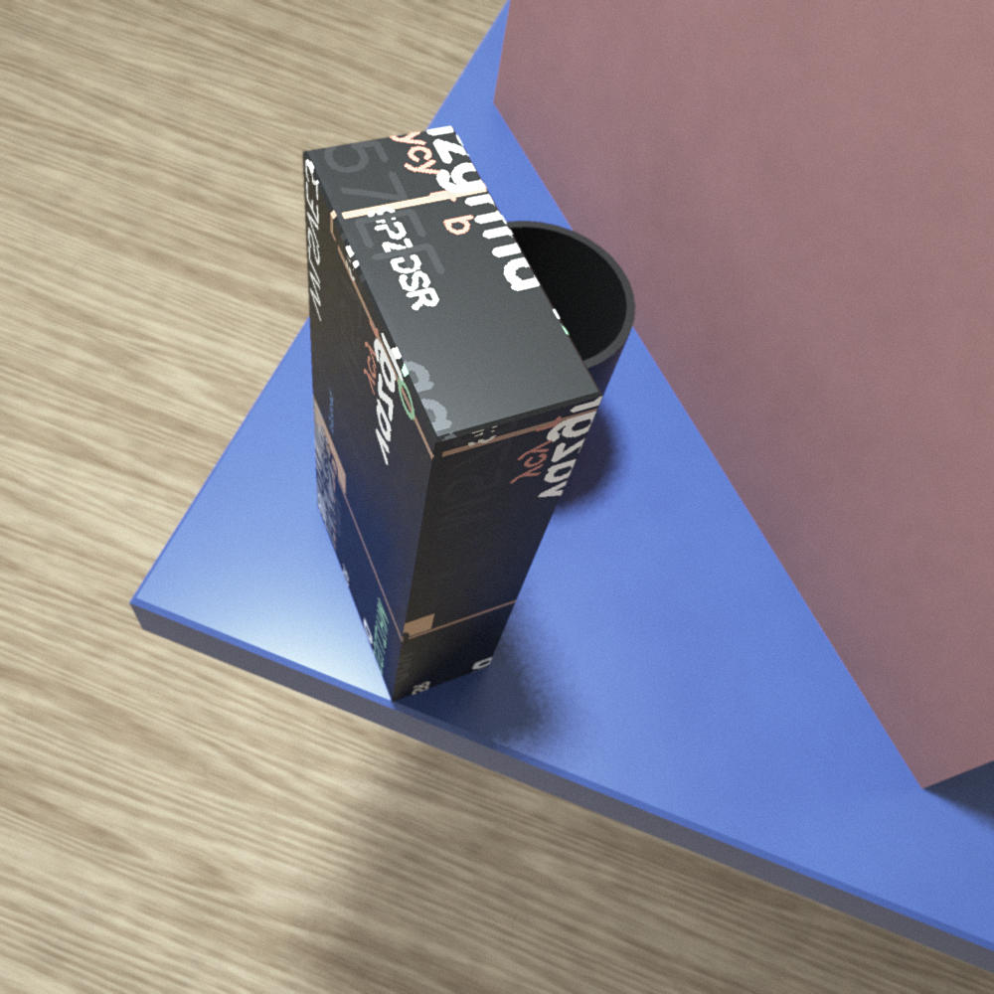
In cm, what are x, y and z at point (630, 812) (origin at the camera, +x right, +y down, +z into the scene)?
(4.7, 11.1, 32.7)

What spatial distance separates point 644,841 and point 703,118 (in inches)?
42.73

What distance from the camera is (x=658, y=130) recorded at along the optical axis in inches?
14.24

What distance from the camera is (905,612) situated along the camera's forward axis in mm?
316

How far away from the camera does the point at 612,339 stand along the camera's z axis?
330mm

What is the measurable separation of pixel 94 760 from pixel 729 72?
1155mm

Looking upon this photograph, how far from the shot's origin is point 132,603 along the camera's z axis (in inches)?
12.92

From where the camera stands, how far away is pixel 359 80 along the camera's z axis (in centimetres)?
189.3

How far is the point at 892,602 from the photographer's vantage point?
0.321m

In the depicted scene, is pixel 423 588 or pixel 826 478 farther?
pixel 826 478

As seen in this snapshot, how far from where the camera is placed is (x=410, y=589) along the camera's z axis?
0.238 m

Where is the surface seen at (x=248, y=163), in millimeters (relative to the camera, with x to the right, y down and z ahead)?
(-464, -623, 1733)

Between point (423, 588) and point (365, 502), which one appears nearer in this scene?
point (423, 588)

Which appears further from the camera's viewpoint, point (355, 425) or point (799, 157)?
point (799, 157)

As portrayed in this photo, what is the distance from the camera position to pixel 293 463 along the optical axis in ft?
1.192

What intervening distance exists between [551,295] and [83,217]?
4.977 feet

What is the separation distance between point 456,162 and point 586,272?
12.6 centimetres

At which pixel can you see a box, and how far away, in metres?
(432, 400), 0.181 metres
